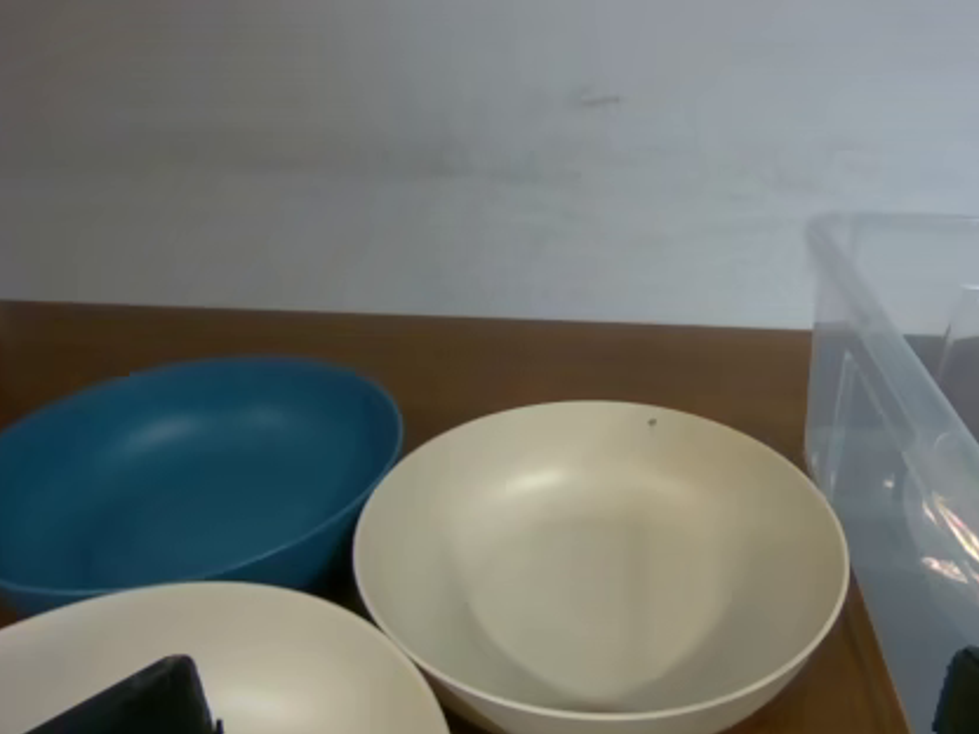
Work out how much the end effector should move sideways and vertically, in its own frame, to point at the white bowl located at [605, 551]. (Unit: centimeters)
The gripper should go 1.1 centimeters to the right and 14.7 centimeters down.
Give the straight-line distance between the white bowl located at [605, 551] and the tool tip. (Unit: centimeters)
I'd put it at 27.9 centimeters.
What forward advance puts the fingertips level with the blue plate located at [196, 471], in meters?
Around 0.300 meters to go.
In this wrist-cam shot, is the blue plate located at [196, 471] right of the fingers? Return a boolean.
False
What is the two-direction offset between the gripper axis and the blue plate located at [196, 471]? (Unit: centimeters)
In gripper coordinates, pointing the fingers straight at the blue plate located at [196, 471] calls for a shift of 21.7 centimeters to the left and 13.9 centimeters down.
